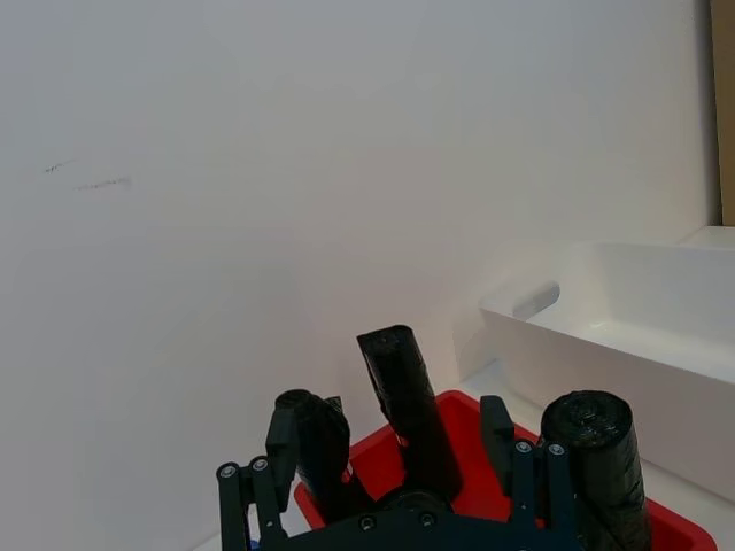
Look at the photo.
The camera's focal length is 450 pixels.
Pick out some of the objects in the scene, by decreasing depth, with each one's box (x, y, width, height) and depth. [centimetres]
1. white plastic bin: [481, 243, 254, 257], 53.2 cm
2. red plastic tray: [295, 391, 422, 160], 40.5 cm
3. black wrapped cylinder: [357, 325, 105, 175], 36.5 cm
4. black wrapped cylinder: [276, 389, 98, 134], 33.9 cm
5. black wrapped cylinder: [541, 390, 110, 161], 21.4 cm

